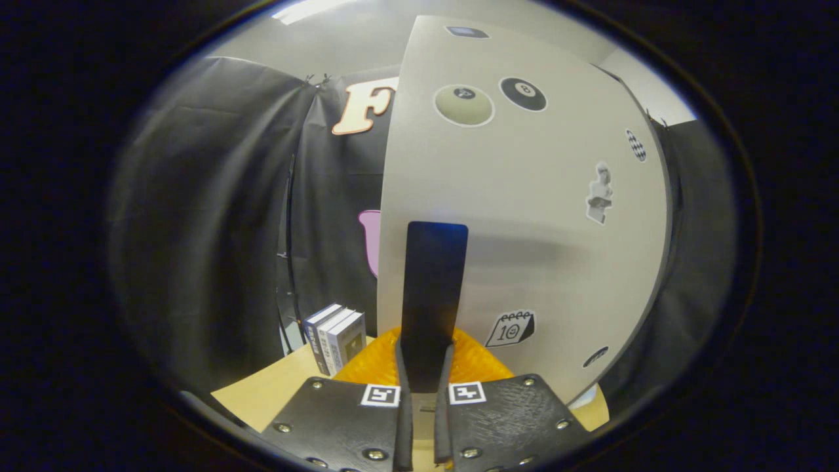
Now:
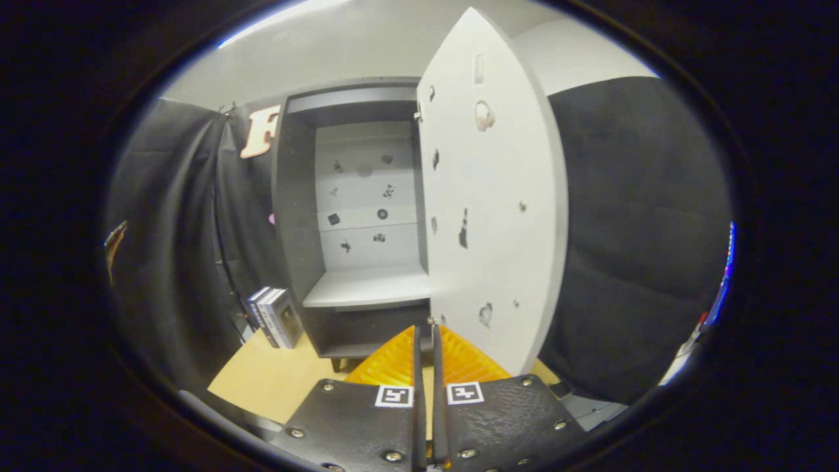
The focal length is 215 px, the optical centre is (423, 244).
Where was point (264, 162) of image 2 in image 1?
[362, 142]
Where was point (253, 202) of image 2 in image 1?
[341, 190]
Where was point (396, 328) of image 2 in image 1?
hidden
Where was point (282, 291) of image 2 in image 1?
[356, 315]
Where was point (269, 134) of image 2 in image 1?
[372, 109]
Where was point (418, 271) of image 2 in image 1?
hidden
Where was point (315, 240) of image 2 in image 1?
hidden
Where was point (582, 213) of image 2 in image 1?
[696, 270]
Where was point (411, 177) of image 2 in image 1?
hidden
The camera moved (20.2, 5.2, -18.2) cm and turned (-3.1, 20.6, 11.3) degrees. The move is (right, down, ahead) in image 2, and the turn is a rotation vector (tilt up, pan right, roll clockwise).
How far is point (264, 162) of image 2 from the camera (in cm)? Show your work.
Same point in image 1: (362, 142)
Lens distortion: too large to triangulate
Estimated depth ≈ 67.8 cm
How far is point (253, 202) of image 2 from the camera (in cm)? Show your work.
Same point in image 1: (341, 190)
Lens distortion: too large to triangulate
Estimated depth ≈ 71.3 cm
